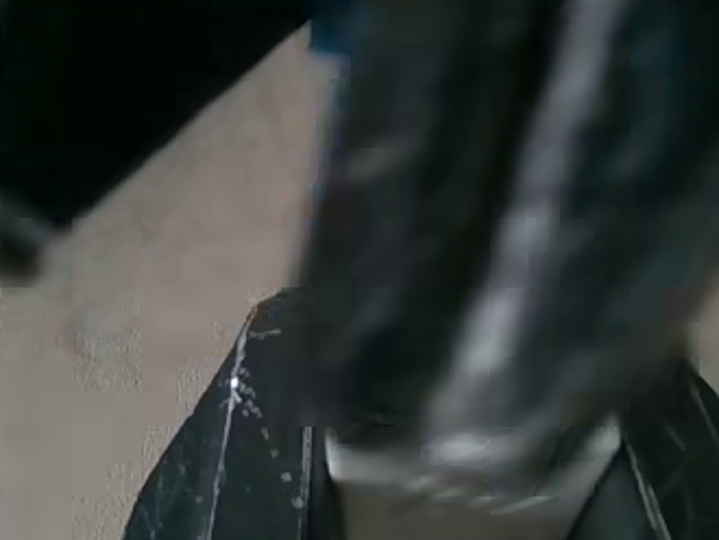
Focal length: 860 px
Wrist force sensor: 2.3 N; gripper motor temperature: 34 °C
Checking: how far is the point located at (471, 497) from my camera right now? Measure in inches.
Answer:
The depth is 2.8 inches.
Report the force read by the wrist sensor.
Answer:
The wrist force sensor reads 2.3 N.
From the camera, how far is the surface at (199, 318)? Measure in inches.
Answer:
I'd estimate 4.3 inches.
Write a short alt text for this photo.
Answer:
Blurry wrist-camera view of dark objects over a beige surface
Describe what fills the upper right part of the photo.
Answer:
A blurry dark object with a pale streak
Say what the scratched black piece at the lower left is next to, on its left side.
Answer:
A plain beige surface
